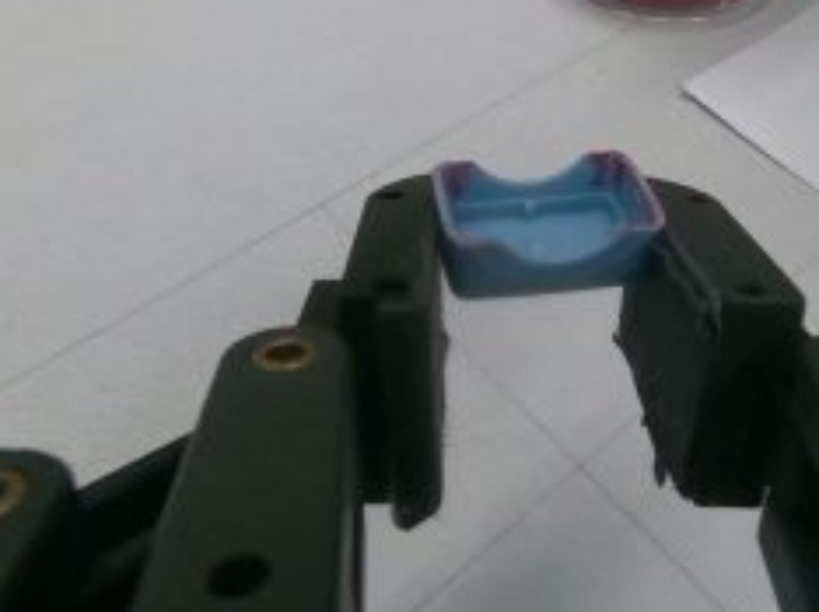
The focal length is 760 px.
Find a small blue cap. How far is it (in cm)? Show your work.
Location: (547, 222)
Opposite edges: (441, 232), (664, 216)
Apparent size = √((664 − 441)² + (232 − 216)²) = 224 px
True size ≈ 3.0 cm
Distance from the camera = focal length × true size / apparent size = 760 × 3.0 / 224 = 10.2 cm
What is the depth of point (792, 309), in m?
0.08
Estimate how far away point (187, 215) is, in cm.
18.9
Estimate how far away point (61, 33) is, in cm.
22.7
